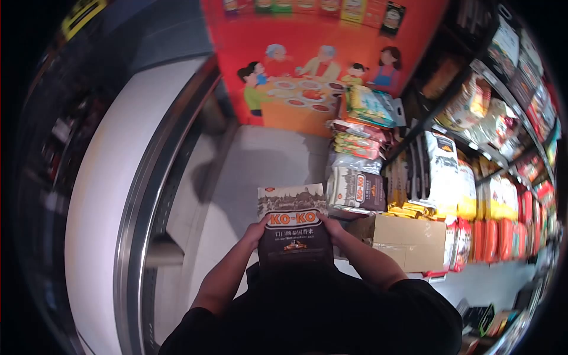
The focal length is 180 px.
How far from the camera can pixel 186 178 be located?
1.58m

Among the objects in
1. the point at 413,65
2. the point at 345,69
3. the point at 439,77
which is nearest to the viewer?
the point at 439,77

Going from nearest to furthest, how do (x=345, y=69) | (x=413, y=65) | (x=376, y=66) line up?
(x=413, y=65), (x=376, y=66), (x=345, y=69)

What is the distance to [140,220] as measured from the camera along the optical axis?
0.71 meters

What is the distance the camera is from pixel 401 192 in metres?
1.07

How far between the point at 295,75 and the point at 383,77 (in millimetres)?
646

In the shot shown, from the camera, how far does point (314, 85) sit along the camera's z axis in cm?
127.1

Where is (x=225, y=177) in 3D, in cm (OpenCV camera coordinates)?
(-66.3, -1.8, 171.7)

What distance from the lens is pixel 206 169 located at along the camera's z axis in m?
1.67

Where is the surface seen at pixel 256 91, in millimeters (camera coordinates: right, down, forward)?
(-316, -768, 1433)

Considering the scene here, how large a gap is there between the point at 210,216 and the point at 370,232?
4.519 ft

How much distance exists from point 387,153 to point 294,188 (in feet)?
3.24

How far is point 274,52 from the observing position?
1.03 m

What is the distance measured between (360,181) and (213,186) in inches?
52.94

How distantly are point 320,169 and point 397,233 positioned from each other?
1.22m

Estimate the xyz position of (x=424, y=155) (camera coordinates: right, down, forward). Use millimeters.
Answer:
(801, -147, 876)

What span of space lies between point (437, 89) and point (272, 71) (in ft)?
3.77

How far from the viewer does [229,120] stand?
6.028ft

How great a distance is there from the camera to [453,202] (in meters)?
0.99

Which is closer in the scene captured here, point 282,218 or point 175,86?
point 282,218

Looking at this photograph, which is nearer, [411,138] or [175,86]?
[175,86]

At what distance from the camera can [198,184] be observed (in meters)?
1.60
